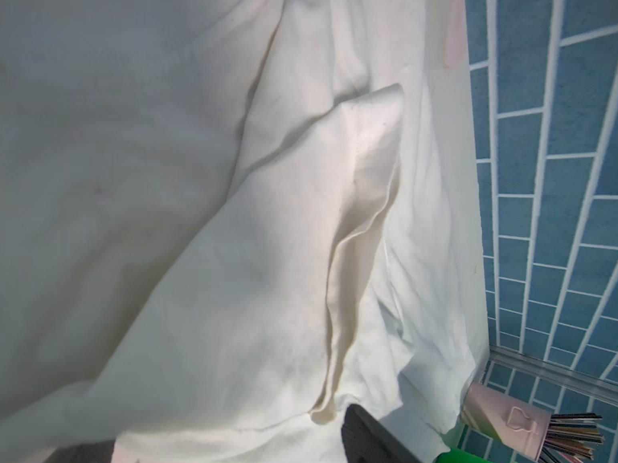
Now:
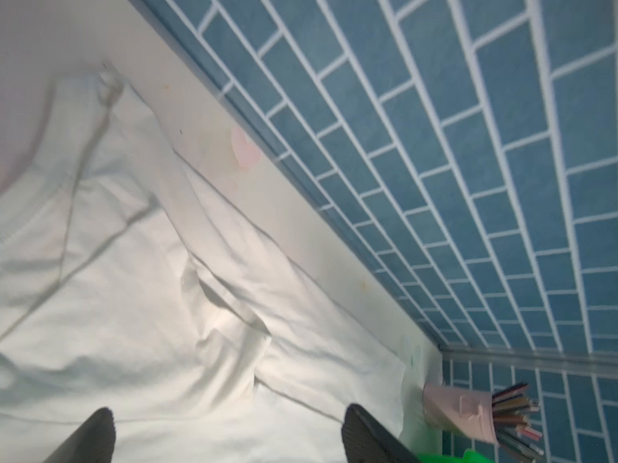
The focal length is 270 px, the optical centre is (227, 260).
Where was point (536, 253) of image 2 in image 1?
out of view
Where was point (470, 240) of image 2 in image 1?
out of view
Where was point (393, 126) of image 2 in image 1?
out of view
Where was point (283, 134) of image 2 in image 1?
[508, 26]
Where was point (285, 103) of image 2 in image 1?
out of view
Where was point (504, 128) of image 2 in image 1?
out of view
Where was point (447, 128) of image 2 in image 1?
out of view
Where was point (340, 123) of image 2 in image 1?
out of view
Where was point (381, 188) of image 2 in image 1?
[600, 154]
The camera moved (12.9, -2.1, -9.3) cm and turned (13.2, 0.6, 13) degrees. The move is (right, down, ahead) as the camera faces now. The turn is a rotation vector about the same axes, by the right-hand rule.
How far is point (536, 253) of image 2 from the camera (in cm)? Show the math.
Same point in image 1: out of view, so can't triangulate
Estimated depth: about 41.2 cm
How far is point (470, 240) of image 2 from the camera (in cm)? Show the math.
Same point in image 1: out of view, so can't triangulate
Estimated depth: about 43.5 cm
